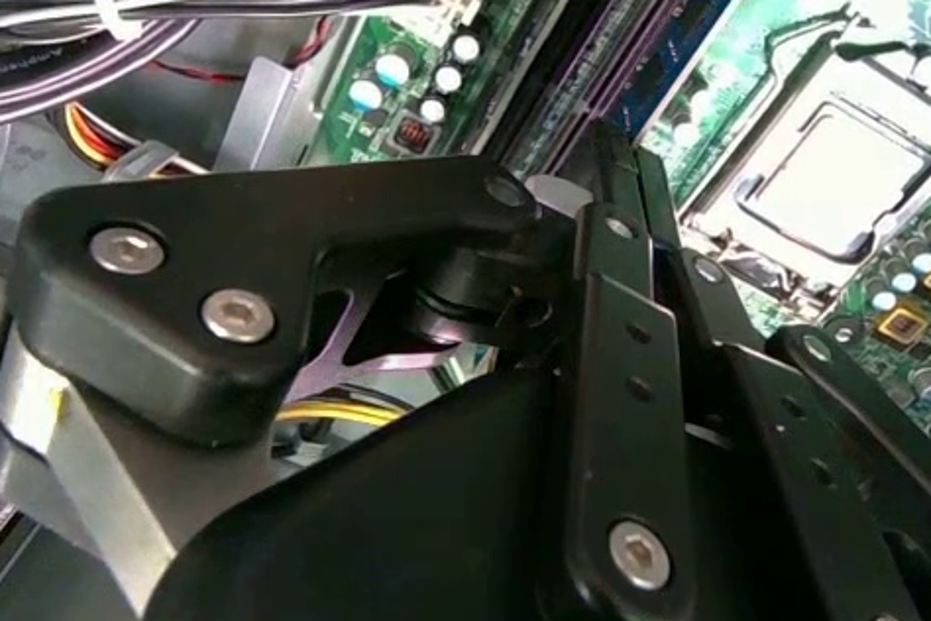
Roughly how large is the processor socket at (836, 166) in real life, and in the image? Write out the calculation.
Actual span: about 5.6 cm
Edges: (762, 256), (908, 81)
Span in the image = sqrt((908 - 762)^2 + (256 - 81)^2) = 228 px
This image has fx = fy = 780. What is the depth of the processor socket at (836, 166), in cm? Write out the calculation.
Depth = focal length * actual span / span in the image = 780 * 5.6 / 228 = 19.2 cm
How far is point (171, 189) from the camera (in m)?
0.084
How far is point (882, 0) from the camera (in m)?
0.174
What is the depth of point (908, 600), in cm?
7.1
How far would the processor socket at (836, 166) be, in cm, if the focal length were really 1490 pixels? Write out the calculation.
Depth = focal length * actual span / span in the image = 1490 * 5.6 / 228 = 36.6 cm
